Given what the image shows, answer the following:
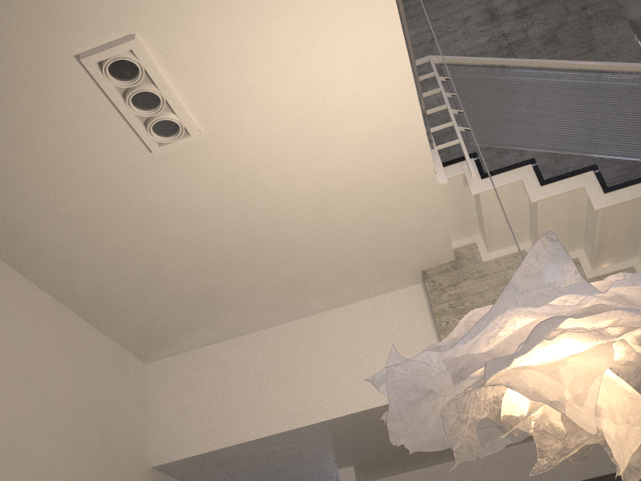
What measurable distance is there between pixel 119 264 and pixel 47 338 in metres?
0.62

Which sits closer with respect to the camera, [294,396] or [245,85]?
[245,85]

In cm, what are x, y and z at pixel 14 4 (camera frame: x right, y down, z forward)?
(-116, -90, 267)

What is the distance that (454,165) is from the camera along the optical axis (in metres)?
4.19

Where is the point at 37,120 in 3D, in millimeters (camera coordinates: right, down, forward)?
(-1278, -543, 3146)

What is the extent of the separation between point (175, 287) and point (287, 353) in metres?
1.02

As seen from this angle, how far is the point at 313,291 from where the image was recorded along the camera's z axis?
4.83m

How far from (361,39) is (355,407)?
2557 mm

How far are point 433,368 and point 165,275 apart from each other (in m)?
2.91

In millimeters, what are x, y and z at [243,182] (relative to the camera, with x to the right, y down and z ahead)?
(-416, -313, 3743)

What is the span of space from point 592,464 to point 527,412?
15.1ft

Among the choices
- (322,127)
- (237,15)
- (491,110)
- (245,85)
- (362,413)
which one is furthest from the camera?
(362,413)

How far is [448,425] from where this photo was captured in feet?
6.04

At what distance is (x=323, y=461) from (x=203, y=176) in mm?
2860

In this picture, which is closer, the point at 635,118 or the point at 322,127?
the point at 322,127

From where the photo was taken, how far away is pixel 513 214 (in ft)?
14.4

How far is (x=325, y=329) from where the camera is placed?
16.5ft

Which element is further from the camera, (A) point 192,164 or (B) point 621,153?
(B) point 621,153

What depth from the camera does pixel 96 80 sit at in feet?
9.79

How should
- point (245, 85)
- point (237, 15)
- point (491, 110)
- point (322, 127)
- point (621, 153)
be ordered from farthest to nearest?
point (491, 110)
point (621, 153)
point (322, 127)
point (245, 85)
point (237, 15)

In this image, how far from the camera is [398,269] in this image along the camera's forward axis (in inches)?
188

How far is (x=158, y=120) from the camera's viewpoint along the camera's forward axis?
3231 mm

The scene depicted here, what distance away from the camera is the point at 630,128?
3921mm
